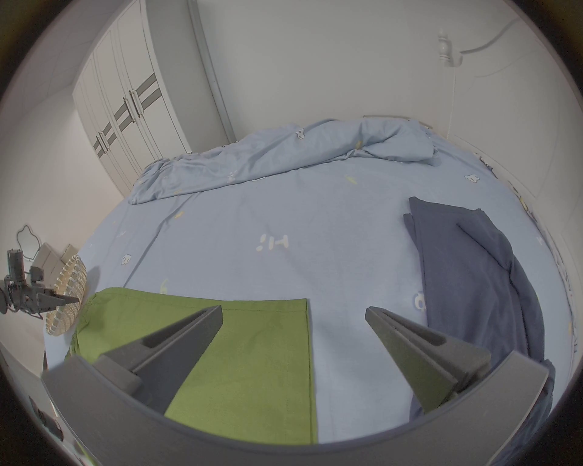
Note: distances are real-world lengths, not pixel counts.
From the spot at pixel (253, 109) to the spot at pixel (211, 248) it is 136.2 centimetres.
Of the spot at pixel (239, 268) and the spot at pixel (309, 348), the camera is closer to the spot at pixel (309, 348).
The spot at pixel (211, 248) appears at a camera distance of 25.2 centimetres.
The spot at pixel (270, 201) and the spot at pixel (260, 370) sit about 27.8 centimetres from each other.
